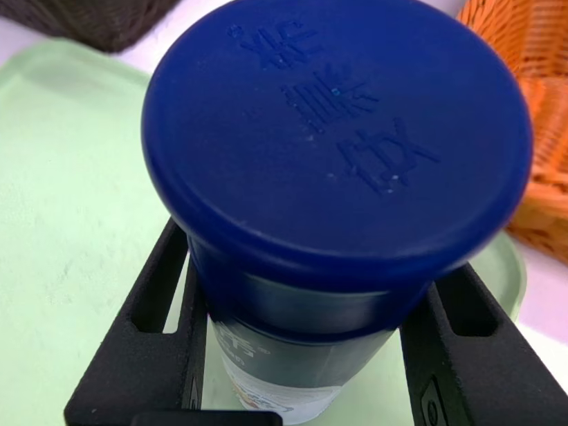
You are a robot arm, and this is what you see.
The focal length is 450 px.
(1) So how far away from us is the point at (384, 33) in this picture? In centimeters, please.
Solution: It's roughly 7.3 cm from the lens.
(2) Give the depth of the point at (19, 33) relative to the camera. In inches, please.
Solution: About 14.8 in.
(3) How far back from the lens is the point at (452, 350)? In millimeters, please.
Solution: The point at (452, 350) sits about 73 mm away.
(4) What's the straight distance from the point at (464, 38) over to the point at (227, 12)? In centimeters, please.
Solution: Straight line: 3.8 cm.
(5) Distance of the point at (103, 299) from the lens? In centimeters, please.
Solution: Roughly 24.5 cm.
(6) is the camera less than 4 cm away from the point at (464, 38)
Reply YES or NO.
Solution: NO
